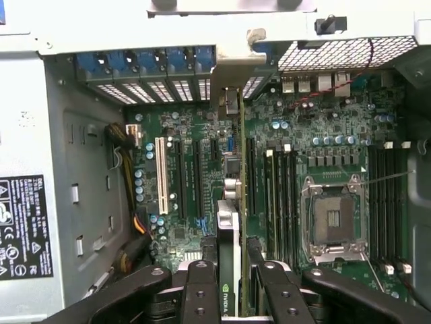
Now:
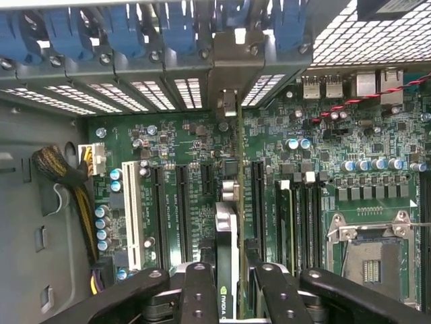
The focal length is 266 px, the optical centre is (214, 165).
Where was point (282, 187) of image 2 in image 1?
[267, 155]
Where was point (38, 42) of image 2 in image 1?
[127, 59]
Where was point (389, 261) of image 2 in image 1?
[346, 211]
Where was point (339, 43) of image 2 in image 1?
[299, 57]
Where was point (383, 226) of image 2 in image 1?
[341, 185]
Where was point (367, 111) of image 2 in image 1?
[329, 102]
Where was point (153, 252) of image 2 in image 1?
[175, 204]
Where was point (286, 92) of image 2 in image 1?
[270, 88]
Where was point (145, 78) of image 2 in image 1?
[182, 79]
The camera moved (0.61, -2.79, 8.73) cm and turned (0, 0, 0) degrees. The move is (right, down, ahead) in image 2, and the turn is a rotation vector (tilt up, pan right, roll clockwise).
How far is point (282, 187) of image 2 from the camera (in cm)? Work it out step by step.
Same point in image 1: (267, 155)
Lens distortion: small
With the camera's turn undone = (267, 155) rotated by (0, 0, 0) degrees = (267, 155)
Shift in y = 155 - 187 = -32 px
Pixels from centre = 155 - 165 = -10 px
Depth = (focal length × move down - pixels from centre × move ahead) / shift = (266 × (-2.79) - (-10) × 8.73) / (-32) = (-742.14 - (-87.3)) / (-32) = -654.84 / (-32) = 20.5 cm
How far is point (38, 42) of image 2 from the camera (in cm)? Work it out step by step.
Same point in image 1: (127, 59)
Lens distortion: small
With the camera's turn undone = (127, 59) rotated by (0, 0, 0) degrees = (127, 59)
Shift in x = 127 - 38 = 89 px
Pixels from centre = 127 - 214 = -87 px
Depth = (focal length × move right - pixels from centre × move ahead) / shift = (266 × 0.61 - (-87) × 8.73) / 89 = (162.26 - (-759.51)) / 89 = 921.77 / 89 = 10.4 cm
